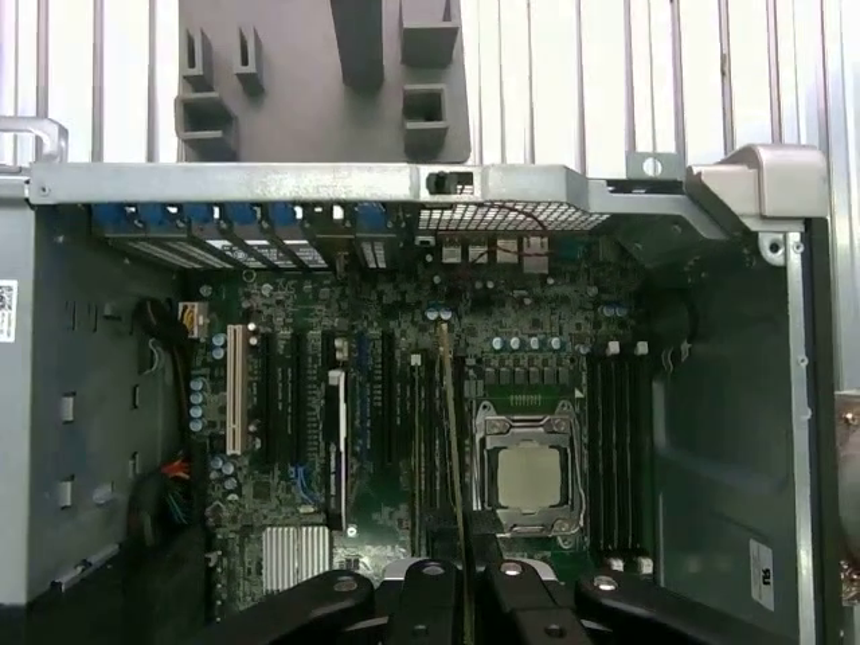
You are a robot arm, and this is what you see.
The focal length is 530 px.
Operator: Width across the CPU socket, please.
[A] 47 mm
[B] 75 mm
Robot: B
Operator: So how far is the large green motherboard located at x=363, y=442 from the CPU socket located at x=527, y=466?
[A] 34 mm
[B] 114 mm
[C] 62 mm
Robot: B
